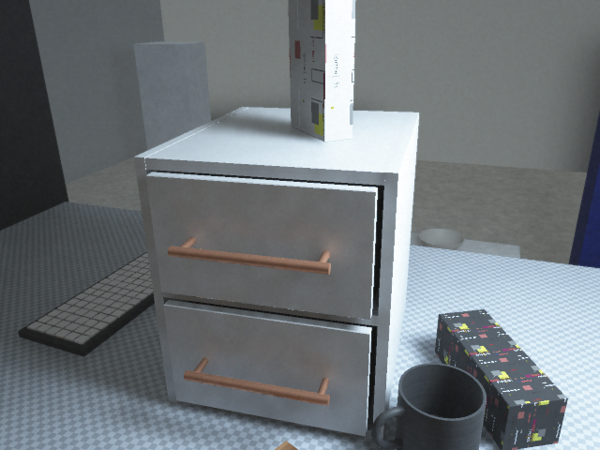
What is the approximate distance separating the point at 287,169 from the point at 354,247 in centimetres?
9.9

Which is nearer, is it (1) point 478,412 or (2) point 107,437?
(1) point 478,412

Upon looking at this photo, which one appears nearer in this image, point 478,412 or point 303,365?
point 478,412

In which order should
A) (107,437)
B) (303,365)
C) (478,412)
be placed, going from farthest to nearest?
(107,437) → (303,365) → (478,412)

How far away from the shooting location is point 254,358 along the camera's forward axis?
581 millimetres

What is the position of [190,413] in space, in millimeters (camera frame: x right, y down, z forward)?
(-135, 233, 637)

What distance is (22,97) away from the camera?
3.971ft

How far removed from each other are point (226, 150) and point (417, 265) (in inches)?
21.92

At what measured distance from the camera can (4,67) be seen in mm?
1155

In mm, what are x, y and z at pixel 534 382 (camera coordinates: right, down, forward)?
(266, 178, 584)

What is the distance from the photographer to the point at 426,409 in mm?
621

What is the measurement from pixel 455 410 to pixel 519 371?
0.087 m

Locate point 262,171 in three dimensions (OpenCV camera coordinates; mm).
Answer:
(-37, -53, 505)

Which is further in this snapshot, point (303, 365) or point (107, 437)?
point (107, 437)

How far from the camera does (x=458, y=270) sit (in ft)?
3.198

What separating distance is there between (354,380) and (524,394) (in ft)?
0.619

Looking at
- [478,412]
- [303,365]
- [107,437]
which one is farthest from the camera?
[107,437]

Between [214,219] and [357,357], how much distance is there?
20.8 centimetres

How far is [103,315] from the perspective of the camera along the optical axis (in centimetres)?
81.8

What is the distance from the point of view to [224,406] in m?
0.621

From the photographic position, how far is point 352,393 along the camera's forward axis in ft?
1.844

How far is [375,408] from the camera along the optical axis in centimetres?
57.6

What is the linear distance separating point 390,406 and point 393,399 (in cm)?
1.3
